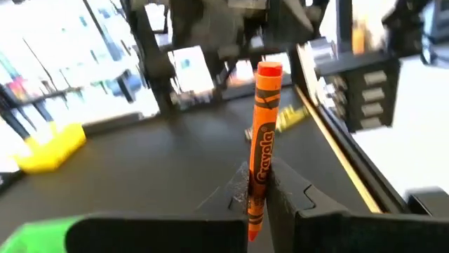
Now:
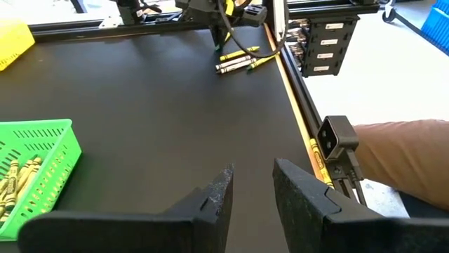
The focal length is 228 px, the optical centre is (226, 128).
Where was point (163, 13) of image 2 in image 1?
[196, 97]
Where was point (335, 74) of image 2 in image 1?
[389, 124]
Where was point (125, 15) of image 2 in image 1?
[162, 103]
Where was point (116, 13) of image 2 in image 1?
[156, 102]
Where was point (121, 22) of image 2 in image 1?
[158, 110]
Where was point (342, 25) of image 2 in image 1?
[382, 75]
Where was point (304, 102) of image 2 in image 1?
[364, 167]
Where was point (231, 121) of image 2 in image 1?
hidden
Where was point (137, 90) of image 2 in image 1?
[171, 173]
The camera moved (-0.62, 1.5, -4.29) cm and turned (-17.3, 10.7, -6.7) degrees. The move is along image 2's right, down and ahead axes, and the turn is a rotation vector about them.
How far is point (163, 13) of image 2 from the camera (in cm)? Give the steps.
Match in image 1: (196, 97)
Lens distortion: small
With the camera's turn undone = (196, 97) rotated by (17.3, -10.7, 6.7) degrees = (154, 11)
Parallax in x = 154 - 163 = -9 px, too small to triangulate
Depth by eye ≈ 61.0 cm
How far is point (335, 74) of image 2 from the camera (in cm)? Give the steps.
Match in image 1: (389, 124)
Lens distortion: small
With the camera's turn undone = (389, 124) rotated by (17.3, -10.7, 6.7) degrees = (339, 73)
Parallax in x = 339 - 335 = 4 px, too small to triangulate
Depth by eye ≈ 71.1 cm
